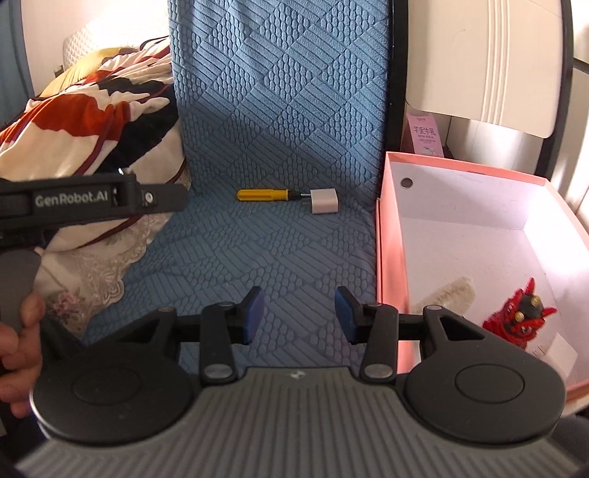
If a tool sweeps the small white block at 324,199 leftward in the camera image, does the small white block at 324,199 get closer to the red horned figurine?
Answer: no
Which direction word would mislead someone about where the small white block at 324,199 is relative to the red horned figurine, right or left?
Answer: right
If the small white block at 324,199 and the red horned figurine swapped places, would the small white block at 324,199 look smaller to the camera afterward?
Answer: no
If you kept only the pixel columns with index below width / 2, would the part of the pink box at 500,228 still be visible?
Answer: no
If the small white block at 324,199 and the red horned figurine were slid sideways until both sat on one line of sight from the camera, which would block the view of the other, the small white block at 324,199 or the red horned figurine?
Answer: the red horned figurine
